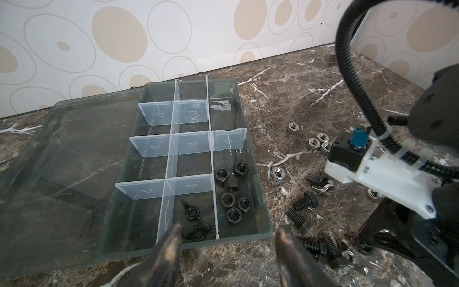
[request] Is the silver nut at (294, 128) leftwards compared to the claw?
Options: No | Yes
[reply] No
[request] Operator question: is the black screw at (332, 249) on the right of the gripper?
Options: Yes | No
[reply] Yes
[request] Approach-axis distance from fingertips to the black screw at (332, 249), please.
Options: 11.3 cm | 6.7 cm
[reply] 6.7 cm
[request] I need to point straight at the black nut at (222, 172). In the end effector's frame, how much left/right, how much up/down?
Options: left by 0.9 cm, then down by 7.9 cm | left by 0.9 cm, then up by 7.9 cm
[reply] left by 0.9 cm, then down by 7.9 cm
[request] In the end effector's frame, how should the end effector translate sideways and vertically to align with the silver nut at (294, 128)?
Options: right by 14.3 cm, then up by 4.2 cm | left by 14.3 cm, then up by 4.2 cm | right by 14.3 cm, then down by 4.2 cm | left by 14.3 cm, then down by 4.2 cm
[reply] right by 14.3 cm, then down by 4.2 cm
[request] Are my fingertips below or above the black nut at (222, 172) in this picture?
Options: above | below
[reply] below
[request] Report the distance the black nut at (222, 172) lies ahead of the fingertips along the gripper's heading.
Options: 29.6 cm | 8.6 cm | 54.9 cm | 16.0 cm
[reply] 16.0 cm
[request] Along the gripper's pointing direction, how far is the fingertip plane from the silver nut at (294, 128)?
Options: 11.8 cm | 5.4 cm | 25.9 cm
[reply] 25.9 cm
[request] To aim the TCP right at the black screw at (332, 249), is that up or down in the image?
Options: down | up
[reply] down
